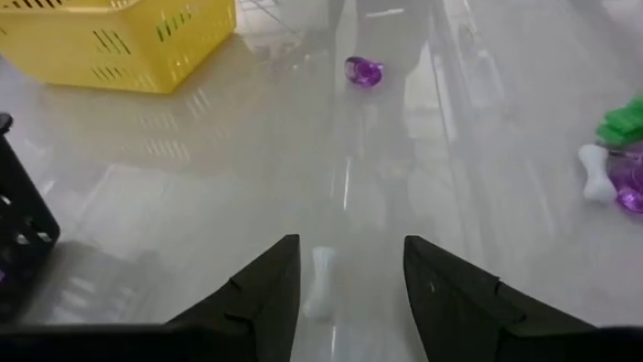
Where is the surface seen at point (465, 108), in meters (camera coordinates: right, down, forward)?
(0.067, -0.034, 0.167)

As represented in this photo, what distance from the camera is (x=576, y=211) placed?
0.122m

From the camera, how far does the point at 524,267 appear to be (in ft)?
0.366

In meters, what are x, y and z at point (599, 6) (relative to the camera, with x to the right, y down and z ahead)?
(0.162, -0.102, 0.208)

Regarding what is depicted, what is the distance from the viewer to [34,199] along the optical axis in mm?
133

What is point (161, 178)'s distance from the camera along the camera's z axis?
169 mm

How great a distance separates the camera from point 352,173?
15.1 centimetres

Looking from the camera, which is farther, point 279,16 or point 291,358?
point 279,16

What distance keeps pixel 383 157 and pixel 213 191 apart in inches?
2.98

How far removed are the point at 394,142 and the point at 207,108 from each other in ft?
0.357

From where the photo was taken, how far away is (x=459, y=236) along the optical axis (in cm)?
12.3

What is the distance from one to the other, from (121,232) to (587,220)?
177mm

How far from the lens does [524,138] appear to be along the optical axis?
148 millimetres

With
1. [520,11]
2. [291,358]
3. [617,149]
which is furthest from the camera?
[520,11]

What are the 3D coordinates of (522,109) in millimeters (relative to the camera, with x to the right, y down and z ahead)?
(90, -32, 160)

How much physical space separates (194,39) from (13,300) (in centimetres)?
16.5

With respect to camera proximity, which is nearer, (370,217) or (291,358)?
(291,358)

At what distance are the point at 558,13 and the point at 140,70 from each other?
0.245 m

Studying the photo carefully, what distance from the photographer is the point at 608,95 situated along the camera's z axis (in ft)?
0.516

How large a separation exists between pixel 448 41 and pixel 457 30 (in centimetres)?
1.4

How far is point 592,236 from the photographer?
0.115 meters

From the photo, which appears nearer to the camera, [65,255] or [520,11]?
[65,255]

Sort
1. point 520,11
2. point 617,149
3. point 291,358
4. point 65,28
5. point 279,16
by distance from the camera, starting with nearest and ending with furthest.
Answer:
point 291,358
point 617,149
point 65,28
point 520,11
point 279,16
